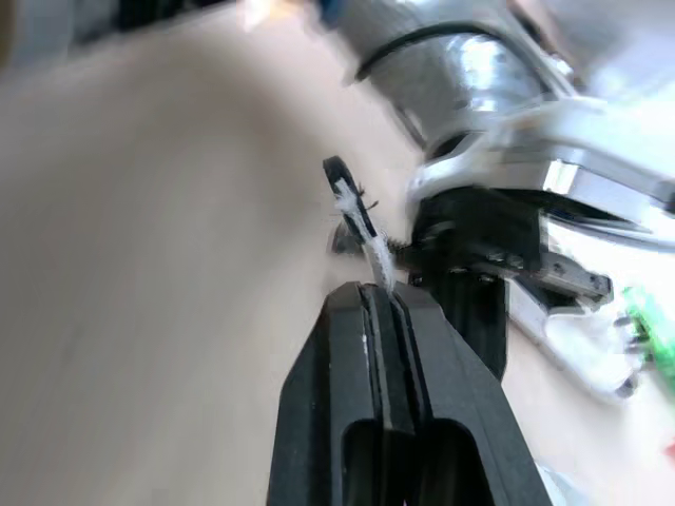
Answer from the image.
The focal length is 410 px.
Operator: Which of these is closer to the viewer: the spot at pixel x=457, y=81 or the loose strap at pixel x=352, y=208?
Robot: The closer one is the loose strap at pixel x=352, y=208.
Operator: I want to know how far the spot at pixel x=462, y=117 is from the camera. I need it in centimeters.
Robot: The camera is 20.2 centimeters from the spot at pixel x=462, y=117.
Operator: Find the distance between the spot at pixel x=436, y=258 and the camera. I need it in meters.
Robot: Estimated at 0.178 meters.
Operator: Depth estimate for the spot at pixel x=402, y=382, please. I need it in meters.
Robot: It's 0.064 meters away.
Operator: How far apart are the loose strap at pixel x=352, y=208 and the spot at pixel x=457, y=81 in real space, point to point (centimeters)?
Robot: I get 14.8 centimeters.
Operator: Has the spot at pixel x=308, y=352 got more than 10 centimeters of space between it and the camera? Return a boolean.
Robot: false
